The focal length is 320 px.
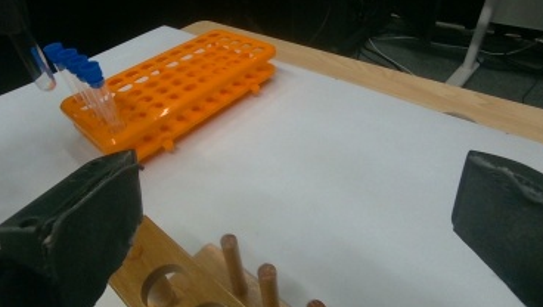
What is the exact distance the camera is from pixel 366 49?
183.5 centimetres

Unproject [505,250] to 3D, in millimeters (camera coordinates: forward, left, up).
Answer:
(72, -52, -21)

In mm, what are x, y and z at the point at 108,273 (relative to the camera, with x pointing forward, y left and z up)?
(72, 37, -27)

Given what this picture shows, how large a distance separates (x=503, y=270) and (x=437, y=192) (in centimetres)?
22.9

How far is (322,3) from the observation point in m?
1.471

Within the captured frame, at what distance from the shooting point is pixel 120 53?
548mm

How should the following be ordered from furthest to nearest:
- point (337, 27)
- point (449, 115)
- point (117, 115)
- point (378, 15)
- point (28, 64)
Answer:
point (378, 15) → point (337, 27) → point (449, 115) → point (117, 115) → point (28, 64)

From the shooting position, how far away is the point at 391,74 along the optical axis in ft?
1.539

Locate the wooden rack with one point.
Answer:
(247, 278)

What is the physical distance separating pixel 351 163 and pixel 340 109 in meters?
0.089

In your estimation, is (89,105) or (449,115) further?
(449,115)

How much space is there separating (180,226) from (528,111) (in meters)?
0.415

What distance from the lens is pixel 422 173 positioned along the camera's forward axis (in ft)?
0.984

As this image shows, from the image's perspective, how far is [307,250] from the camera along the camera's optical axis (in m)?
0.252

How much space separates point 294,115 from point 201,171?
12.9 centimetres

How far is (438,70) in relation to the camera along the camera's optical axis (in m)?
1.618

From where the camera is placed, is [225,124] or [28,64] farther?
[225,124]

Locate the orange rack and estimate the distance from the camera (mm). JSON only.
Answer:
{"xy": [179, 84], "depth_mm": 372}

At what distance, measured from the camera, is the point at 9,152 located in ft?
1.212
